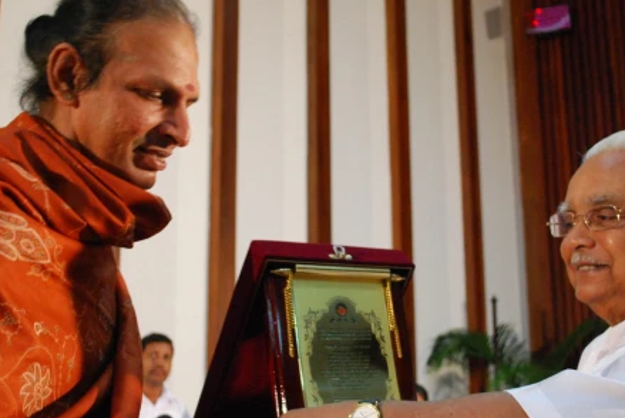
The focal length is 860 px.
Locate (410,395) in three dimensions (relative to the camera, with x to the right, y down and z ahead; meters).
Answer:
(0.21, 0.40, 1.82)

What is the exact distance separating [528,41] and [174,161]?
4.55 m

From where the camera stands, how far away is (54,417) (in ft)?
4.26

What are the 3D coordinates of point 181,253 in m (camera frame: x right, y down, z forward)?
(-0.89, 0.31, 5.84)

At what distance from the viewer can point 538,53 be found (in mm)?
8879

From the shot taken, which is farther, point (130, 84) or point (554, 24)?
point (554, 24)

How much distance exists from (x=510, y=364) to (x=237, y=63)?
10.9 ft

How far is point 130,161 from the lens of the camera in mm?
1597

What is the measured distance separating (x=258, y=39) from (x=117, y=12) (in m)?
5.22

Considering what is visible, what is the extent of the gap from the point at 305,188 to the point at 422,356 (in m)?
1.78

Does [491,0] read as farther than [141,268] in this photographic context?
Yes

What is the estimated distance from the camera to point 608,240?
1.78 metres

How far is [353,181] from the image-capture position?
710 centimetres

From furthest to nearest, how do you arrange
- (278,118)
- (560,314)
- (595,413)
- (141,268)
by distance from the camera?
(560,314) > (278,118) > (141,268) > (595,413)

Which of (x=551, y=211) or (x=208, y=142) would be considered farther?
(x=551, y=211)

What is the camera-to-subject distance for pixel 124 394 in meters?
1.38

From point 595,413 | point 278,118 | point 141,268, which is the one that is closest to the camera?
point 595,413

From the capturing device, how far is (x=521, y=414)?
1334 mm

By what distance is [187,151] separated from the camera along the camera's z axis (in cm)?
604

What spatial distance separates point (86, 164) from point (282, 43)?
18.2 ft

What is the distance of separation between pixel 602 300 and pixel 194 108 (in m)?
4.64

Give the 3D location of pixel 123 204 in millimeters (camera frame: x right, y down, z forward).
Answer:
(-331, -8, 1505)

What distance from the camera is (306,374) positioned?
171cm
